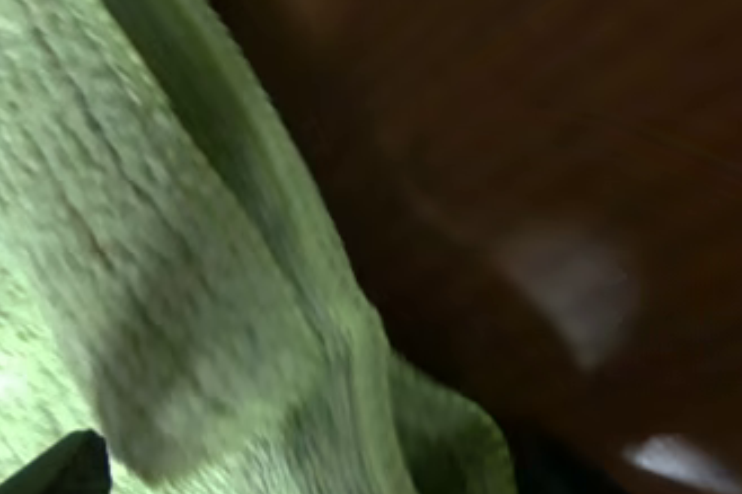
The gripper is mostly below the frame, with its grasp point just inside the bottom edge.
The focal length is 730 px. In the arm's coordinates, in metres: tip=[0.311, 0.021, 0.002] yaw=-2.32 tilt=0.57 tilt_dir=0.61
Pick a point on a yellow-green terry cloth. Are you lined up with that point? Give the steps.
Yellow-green terry cloth: pixel (82, 278)
Where the gripper would land: (307, 490)
Error right in the picture ≈ -0.032 m
Error up in the picture ≈ 0.025 m
Picture right, in the arm's axes = (cos(yaw), sin(yaw)) = (cos(-2.32), sin(-2.32)) = (-0.681, -0.732)
Picture up, in the arm's axes = (-sin(yaw), cos(yaw)) = (0.732, -0.681)
Move = error right × picture right + error up × picture up = -0.032 × (-0.681, -0.732) + 0.025 × (0.732, -0.681) = (0.040, 0.006) m
New position = tip + move = (0.311, 0.021) + (0.040, 0.006) = (0.351, 0.027) m
Distance to move = √(0.040² + 0.006²) = 0.040 m
Lined up (within 0.02 m)? 0.040 ≥ 0.02, so no
